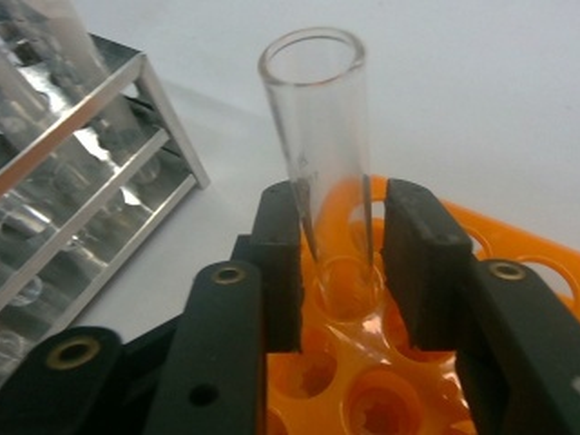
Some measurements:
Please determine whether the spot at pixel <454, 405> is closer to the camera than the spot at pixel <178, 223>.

Yes

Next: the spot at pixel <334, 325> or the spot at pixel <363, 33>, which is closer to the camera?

The spot at pixel <334, 325>

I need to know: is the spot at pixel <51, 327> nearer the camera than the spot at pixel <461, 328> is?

No

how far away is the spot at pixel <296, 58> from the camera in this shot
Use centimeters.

Approx. 7.6 cm

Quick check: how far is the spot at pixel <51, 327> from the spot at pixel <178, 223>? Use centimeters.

Approx. 6.3 cm

